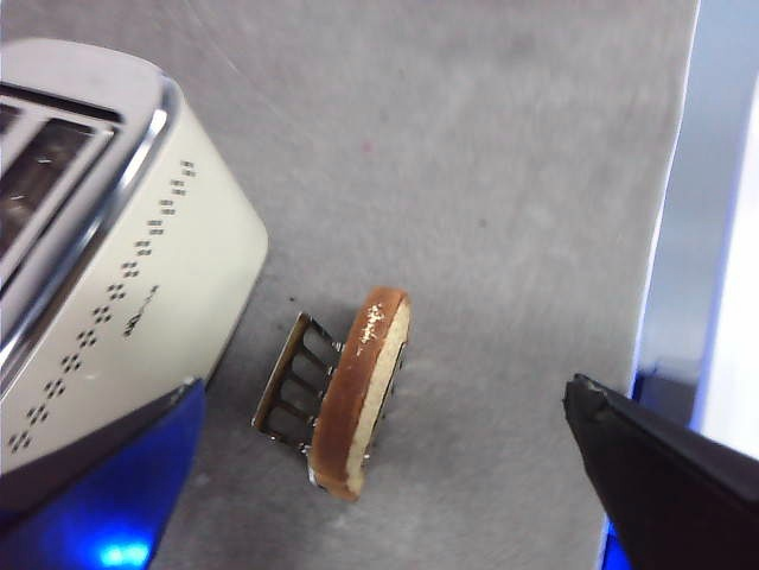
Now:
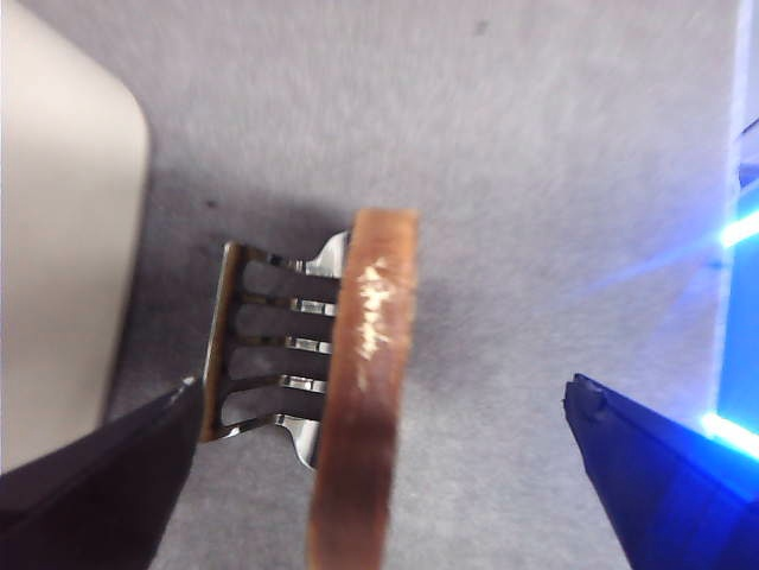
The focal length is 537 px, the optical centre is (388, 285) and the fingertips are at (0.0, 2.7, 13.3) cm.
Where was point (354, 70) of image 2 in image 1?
[400, 235]
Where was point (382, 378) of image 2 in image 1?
[368, 352]
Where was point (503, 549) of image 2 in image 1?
out of view
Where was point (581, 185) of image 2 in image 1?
[533, 326]
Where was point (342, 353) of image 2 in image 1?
[351, 338]
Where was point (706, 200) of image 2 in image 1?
[615, 350]
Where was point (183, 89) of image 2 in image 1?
[293, 230]
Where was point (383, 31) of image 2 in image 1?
[422, 217]
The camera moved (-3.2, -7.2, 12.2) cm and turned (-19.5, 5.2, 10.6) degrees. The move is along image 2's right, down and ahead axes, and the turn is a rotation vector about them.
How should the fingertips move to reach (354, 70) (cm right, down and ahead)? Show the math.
In image 1: (400, 235)
Lens distortion: small
With the camera's turn undone = (400, 235) rotated by (19.5, -5.2, -10.6) degrees = (321, 40)
Parallax in x = 321 − 354 = -33 px
Pixels from centre = 321 − 388 = -67 px
Depth = (focal length × move right − pixels from centre × move ahead) ÷ parallax = (537 × (-3.2) − (-67) × 12.2) ÷ (-33) = (-1718.4 − (-817.4)) ÷ (-33) = -901 ÷ (-33) = 27.3 cm
Right of the camera = (x − centre x) × depth ÷ focal length = (354 − 388) × 27.3 ÷ 537 = -1.7 cm
Down from the camera = (y − centre y) × depth ÷ focal length = (70 − 285) × 27.3 ÷ 537 = -10.9 cm
Offset = (right, down, depth) − fingertips = (-1.7, -10.9, 27.3) − (0.0, 2.7, 13.3) = (-1.7, -13.6, 14.0) cm
Would the fingertips close on that exact spot? no
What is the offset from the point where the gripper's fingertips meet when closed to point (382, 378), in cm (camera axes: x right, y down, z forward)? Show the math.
In image 1: (368, 352)
Lens distortion: small
With the camera's turn undone = (368, 352) rotated by (19.5, -5.2, -10.6) degrees = (314, 175)
Parallax in y = 175 − 378 = -203 px
Pixels from centre = 175 − 285 = -110 px
Depth = (focal length × move down − pixels from centre × move ahead) ÷ parallax = (537 × (-7.2) − (-110) × 12.2) ÷ (-203) = (-3866.4 − (-1342)) ÷ (-203) = -2524.4 ÷ (-203) = 12.4 cm
Right of the camera = (x − centre x) × depth ÷ focal length = (382 − 388) × 12.4 ÷ 537 = -0.1 cm
Down from the camera = (y − centre y) × depth ÷ focal length = (378 − 285) × 12.4 ÷ 537 = 2.1 cm
Offset = (right, down, depth) − fingertips = (-0.1, 2.1, 12.4) − (0.0, 2.7, 13.3) = (-0.1, -0.6, -0.9) cm
Would the fingertips close on that exact spot? yes
